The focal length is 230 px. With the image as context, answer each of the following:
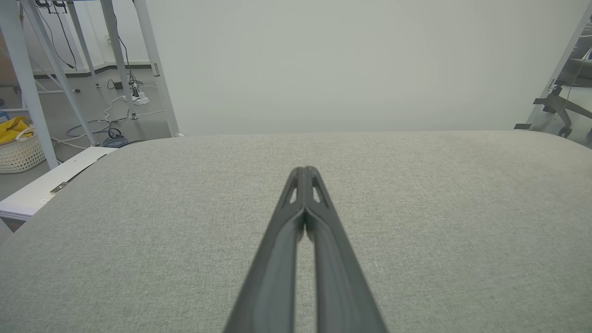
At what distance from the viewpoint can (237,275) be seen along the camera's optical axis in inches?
8.31

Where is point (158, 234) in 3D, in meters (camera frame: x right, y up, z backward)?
(-0.152, -0.085, -0.247)

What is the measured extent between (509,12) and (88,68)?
3324 millimetres

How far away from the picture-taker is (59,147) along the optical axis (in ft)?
3.72

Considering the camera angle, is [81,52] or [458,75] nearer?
[458,75]

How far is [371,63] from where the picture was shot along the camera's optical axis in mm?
627

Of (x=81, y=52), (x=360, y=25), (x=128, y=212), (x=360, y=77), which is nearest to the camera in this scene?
(x=128, y=212)

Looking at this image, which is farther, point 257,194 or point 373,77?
point 373,77

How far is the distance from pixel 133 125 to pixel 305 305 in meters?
1.63

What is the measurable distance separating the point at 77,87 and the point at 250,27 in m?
2.56

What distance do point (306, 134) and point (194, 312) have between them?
0.35 meters

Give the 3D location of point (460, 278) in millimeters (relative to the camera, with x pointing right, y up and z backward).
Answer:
(159, -116, -210)

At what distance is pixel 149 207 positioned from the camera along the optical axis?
28.1cm

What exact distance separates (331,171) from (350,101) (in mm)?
411

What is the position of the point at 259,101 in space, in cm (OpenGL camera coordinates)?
(-10.7, 17.4, -67.7)

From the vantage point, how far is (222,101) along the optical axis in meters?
0.68

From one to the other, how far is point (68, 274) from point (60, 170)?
2.283ft

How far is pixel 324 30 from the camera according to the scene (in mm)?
578

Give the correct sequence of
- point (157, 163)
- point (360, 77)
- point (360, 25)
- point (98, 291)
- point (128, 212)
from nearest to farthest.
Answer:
point (98, 291) < point (128, 212) < point (157, 163) < point (360, 25) < point (360, 77)

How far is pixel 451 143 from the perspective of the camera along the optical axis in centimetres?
44.7

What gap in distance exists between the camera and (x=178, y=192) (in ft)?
1.00

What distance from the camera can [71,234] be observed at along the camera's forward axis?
0.25 metres

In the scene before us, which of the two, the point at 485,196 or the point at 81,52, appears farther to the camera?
the point at 81,52
